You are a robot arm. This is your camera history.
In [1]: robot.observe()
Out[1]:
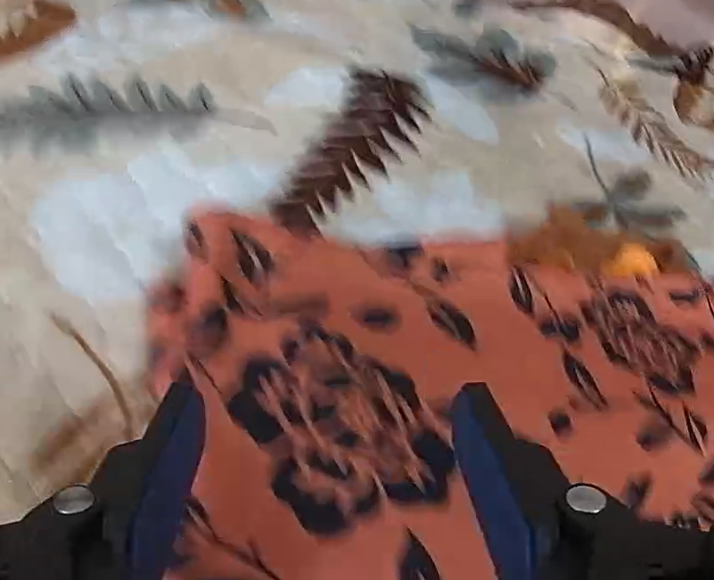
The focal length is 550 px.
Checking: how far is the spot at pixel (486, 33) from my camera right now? 18.1 inches
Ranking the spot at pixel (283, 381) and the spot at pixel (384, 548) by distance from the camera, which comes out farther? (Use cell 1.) The spot at pixel (283, 381)
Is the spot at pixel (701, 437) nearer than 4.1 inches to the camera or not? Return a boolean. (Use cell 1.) False
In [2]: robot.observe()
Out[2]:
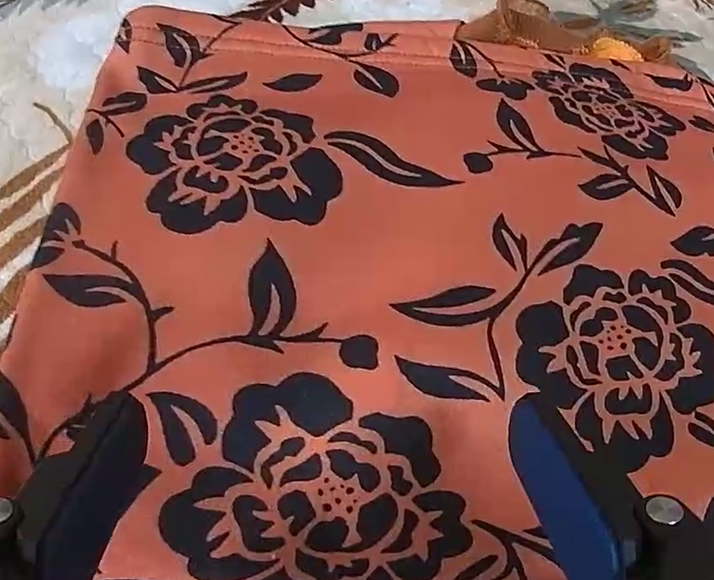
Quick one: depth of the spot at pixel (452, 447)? 5.5 inches
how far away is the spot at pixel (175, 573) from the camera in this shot 4.7 inches
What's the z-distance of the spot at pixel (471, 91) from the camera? 8.6 inches
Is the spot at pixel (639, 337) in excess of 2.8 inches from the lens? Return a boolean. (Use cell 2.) True
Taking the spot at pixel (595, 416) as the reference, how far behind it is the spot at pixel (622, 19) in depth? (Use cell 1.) 12.1 inches
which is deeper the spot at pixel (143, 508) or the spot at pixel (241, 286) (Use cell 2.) The spot at pixel (241, 286)
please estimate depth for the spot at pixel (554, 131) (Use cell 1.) 15.2 inches
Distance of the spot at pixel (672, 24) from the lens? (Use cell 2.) 13.1 inches
